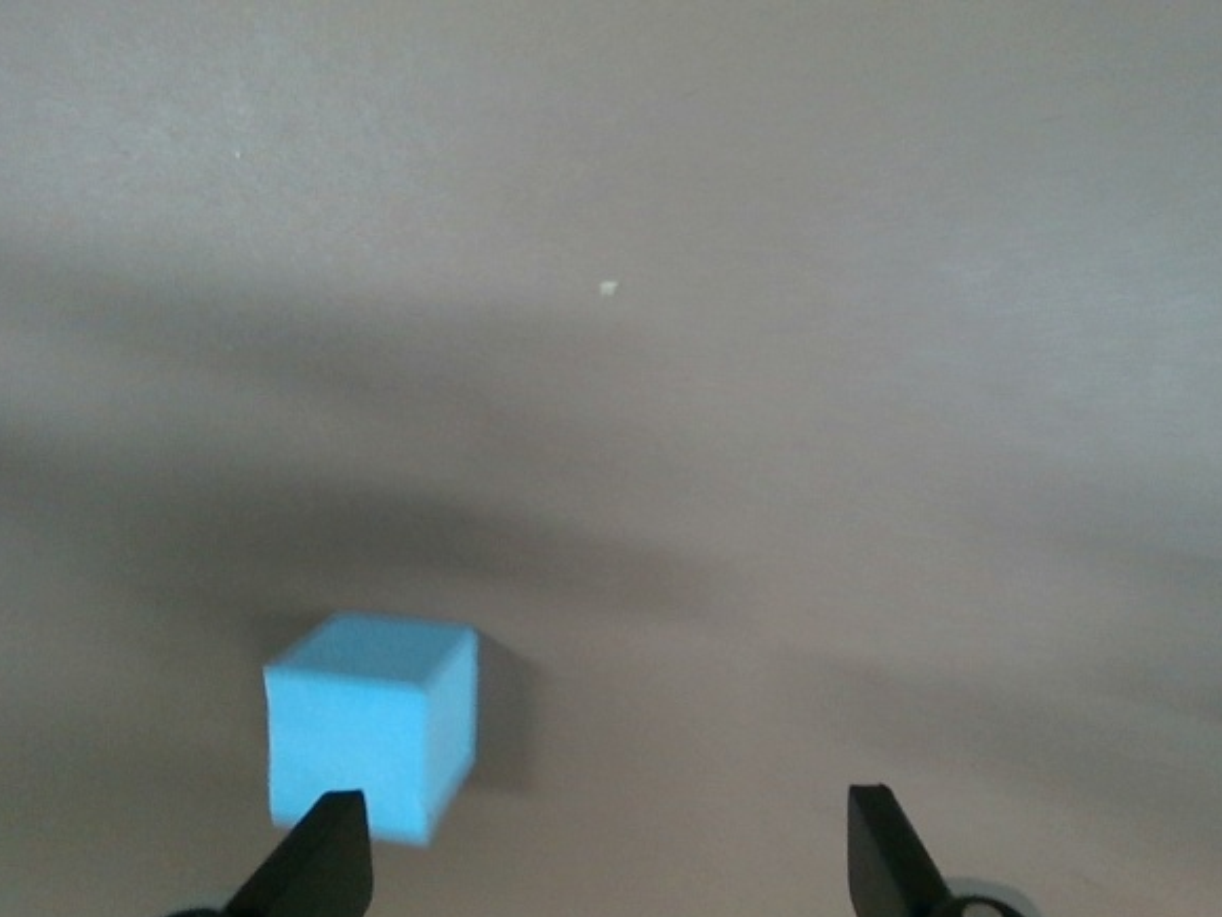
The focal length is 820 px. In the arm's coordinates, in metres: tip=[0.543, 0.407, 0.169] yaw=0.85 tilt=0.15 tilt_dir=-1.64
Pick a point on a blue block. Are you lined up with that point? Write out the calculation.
Blue block: at (371, 699)
Where the gripper would land: (681, 570)
Error right in the picture ~ -0.102 m
Error up in the picture ~ -0.028 m
Picture right, in the arm's axes = (cos(yaw), sin(yaw)) = (cos(0.85), sin(0.85)) = (0.660, 0.751)
Picture up, in the arm's axes = (-sin(yaw), cos(yaw)) = (-0.751, 0.660)
Move = error right * picture right + error up * picture up = -0.102 * (0.660, 0.751) + (-0.028) * (-0.751, 0.660) = (-0.046, -0.095) m
Goal = tip + move = (0.543, 0.407) + (-0.046, -0.095) = (0.497, 0.312) m
Length of the move = sqrt((-0.046)**2 + (-0.095)**2) = 0.106 m
Lined up (within 0.02 m)? 0.106 >= 0.02, so no
